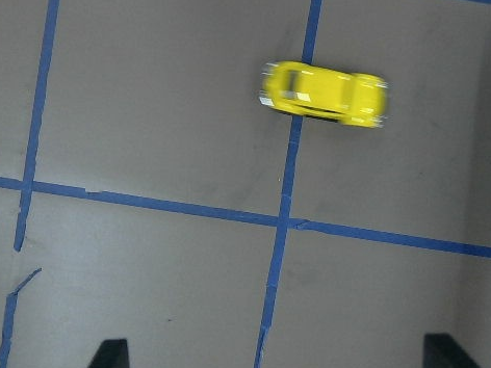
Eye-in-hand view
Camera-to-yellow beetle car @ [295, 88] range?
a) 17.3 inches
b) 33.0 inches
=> a)
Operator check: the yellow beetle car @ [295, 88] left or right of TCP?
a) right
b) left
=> a)
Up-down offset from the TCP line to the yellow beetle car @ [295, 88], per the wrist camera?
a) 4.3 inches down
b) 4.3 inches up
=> b)
